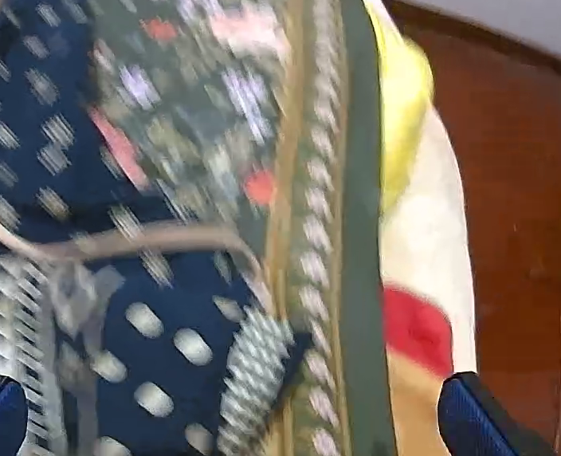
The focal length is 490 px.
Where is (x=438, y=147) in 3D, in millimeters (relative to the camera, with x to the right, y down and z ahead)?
(146, -73, 429)

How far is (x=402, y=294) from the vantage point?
1.020 ft

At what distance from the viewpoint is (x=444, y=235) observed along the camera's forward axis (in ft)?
1.200

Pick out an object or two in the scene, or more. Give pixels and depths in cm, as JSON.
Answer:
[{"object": "yellow pillow", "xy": [401, 93], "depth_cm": 32.5}, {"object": "bedspread", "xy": [291, 141], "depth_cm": 27.1}]

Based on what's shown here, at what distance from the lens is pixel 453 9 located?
1.435m

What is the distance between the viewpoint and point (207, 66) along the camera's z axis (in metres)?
0.280

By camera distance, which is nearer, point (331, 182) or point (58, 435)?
point (58, 435)

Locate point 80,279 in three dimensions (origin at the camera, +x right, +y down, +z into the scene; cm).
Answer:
(-7.1, 1.8, 16.4)

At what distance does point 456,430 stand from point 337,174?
0.617ft

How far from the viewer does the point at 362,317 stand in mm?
236

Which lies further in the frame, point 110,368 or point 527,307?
point 527,307

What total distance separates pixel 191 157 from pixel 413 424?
0.576ft

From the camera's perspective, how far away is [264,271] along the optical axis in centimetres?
23.2

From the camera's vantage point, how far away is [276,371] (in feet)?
0.499

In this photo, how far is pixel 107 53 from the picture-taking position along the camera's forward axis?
266mm

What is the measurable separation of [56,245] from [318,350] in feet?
0.395

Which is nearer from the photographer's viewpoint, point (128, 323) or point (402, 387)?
point (128, 323)

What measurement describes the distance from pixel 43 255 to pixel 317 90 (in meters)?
0.188
